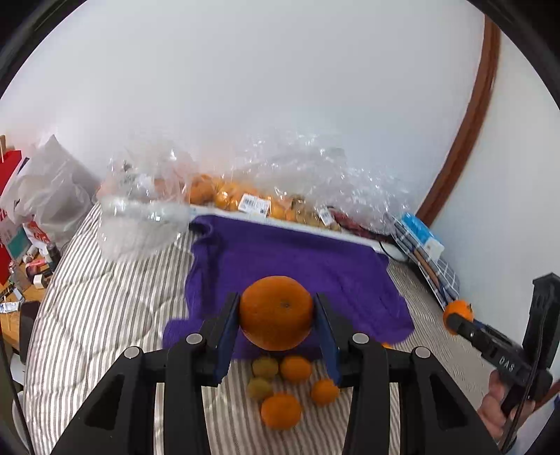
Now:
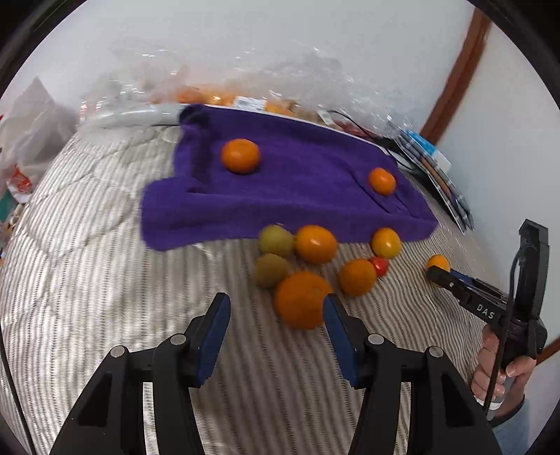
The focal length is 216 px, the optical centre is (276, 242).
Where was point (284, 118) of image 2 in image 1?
[285, 228]
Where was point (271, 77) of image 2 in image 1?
[276, 172]
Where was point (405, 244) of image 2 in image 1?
hidden
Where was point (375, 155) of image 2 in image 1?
[365, 257]
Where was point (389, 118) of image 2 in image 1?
[386, 209]
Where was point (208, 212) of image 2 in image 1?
hidden
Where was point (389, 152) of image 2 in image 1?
[382, 247]
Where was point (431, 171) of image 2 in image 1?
[422, 262]
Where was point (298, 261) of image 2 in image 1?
[282, 382]
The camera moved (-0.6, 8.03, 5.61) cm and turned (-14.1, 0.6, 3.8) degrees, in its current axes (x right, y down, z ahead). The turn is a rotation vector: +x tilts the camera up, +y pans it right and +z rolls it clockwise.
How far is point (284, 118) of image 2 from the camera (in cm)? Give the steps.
Match in image 1: (285, 228)
Lens distortion: too large to triangulate
Depth by eye ≈ 29.8 cm
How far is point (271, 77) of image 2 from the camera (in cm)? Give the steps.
Match in image 1: (276, 172)
Lens distortion: too large to triangulate
Depth by eye ≈ 35.0 cm
